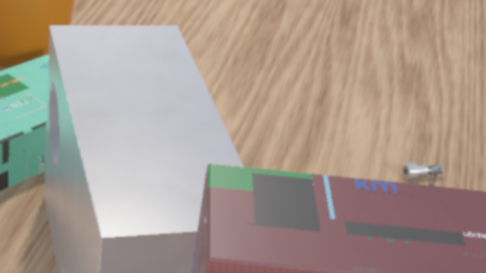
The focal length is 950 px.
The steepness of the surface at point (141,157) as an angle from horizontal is 0°.
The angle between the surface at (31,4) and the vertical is 6°.
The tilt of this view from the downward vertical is 58°.
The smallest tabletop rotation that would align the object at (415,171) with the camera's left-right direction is 17°.
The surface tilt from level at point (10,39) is 82°.
